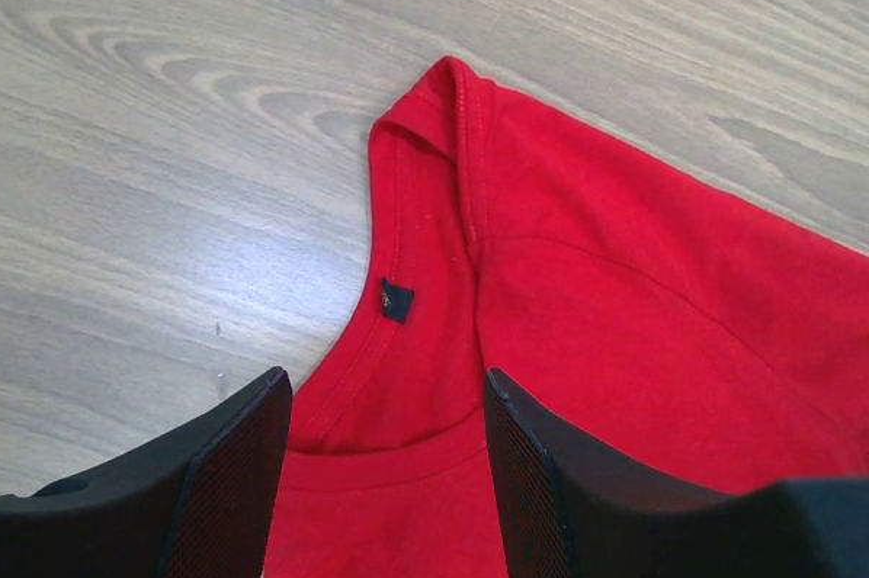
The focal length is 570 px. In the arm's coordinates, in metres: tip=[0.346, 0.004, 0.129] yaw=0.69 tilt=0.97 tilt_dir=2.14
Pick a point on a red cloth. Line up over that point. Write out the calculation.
Red cloth: pixel (689, 326)
Going straight down, the gripper lands at: (353, 373)
Error right in the image ≈ 0.163 m
Error up in the image ≈ 0.022 m
Image right, in the arm's axes = (cos(yaw), sin(yaw)) = (cos(0.69), sin(0.69)) = (0.771, 0.637)
Image up, in the arm's axes = (-sin(yaw), cos(yaw)) = (-0.637, 0.771)
Move = error right × image right + error up × image up = 0.163 × (0.771, 0.637) + 0.022 × (-0.637, 0.771) = (0.112, 0.121) m
Target = tip + move = (0.346, 0.004) + (0.112, 0.121) = (0.458, 0.125) m
Length of the move = √(0.112² + 0.121²) = 0.165 m
Lined up before the move (within 0.02 m)? 0.165 ≥ 0.02, so no
